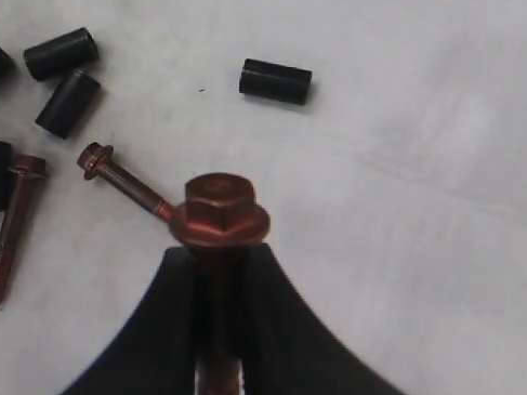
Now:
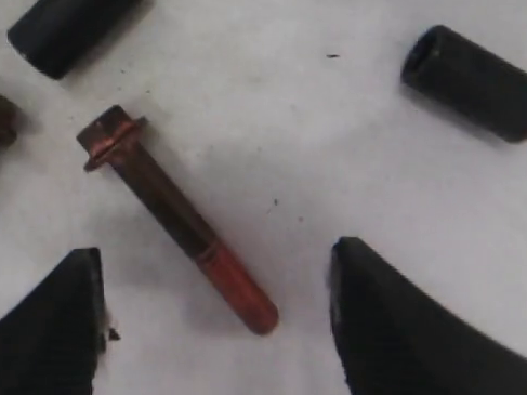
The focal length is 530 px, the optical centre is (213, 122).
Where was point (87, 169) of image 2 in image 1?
[86, 179]
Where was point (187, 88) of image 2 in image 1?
[133, 128]
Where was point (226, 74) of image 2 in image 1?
[151, 115]
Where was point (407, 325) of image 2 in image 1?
on the gripper
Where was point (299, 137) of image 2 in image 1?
[197, 137]
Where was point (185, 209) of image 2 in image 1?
[142, 186]
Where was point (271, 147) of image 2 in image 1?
[184, 147]
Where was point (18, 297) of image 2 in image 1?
[66, 266]
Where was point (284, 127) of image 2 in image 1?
[188, 134]
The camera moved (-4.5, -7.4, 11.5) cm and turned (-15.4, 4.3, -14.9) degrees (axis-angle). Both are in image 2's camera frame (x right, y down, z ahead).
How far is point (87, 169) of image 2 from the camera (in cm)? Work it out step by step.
In image 1: (86, 179)
Lens distortion: small
Without the rotation = (86, 179) rotated by (15.4, -4.3, 14.9) degrees = (49, -5)
Parallax in y = -5 − 169 = -174 px
Pixels from centre = -5 − 122 = -127 px
Depth = (focal length × move down − pixels from centre × move ahead) / parallax = (530 × (-7.4) − (-127) × 11.5) / (-174) = (-3922 − (-1460.5)) / (-174) = -2461.5 / (-174) = 14.1 cm
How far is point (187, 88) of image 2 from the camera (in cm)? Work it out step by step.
In image 1: (133, 128)
Lens distortion: small
Without the rotation = (133, 128) rotated by (15.4, -4.3, 14.9) degrees = (108, -45)
Parallax in y = -45 − 88 = -133 px
Pixels from centre = -45 − 122 = -167 px
Depth = (focal length × move down − pixels from centre × move ahead) / parallax = (530 × (-7.4) − (-167) × 11.5) / (-133) = (-3922 − (-1920.5)) / (-133) = -2001.5 / (-133) = 15.0 cm
